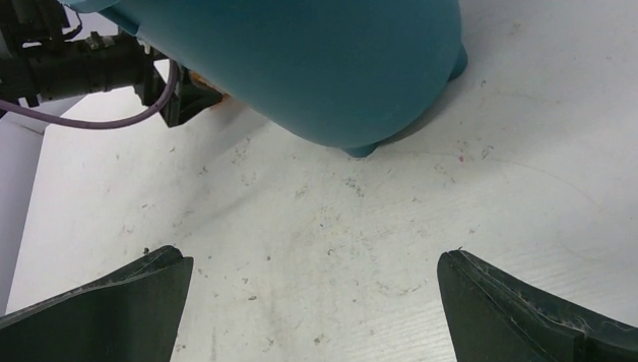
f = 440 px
**Would pixel [422, 80] be more than 30 inches from the camera in this shot? (Y/N)**
N

**camera to pixel [488, 111] longer than camera to pixel [195, 34]? (Y/N)**
Y

**Does the gap between the lens and pixel [481, 129] exceed 7 inches? (Y/N)**
Y

**What's the distance to pixel [186, 273] from the camera position? (Unit: inches)**
5.9 inches

